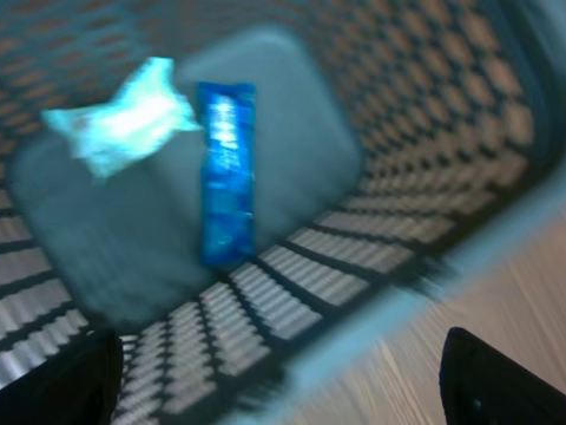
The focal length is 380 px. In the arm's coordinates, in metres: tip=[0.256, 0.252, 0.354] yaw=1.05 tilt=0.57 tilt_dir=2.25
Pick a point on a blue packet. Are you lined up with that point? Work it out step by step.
Blue packet: pixel (225, 100)
Going straight down, the gripper lands at: (205, 265)
Error right in the picture ≈ 0.017 m
Error up in the picture ≈ 0.176 m
Picture right, in the arm's axes = (cos(yaw), sin(yaw)) = (cos(1.05), sin(1.05)) = (0.498, 0.867)
Picture up, in the arm's axes = (-sin(yaw), cos(yaw)) = (-0.867, 0.498)
Move = error right × picture right + error up × picture up = 0.017 × (0.498, 0.867) + 0.176 × (-0.867, 0.498) = (-0.144, 0.102) m
Target = tip + move = (0.256, 0.252) + (-0.144, 0.102) = (0.112, 0.354) m
Distance to move = √((-0.144)² + 0.102²) = 0.176 m
Lined up (within 0.02 m)? 0.176 ≥ 0.02, so no
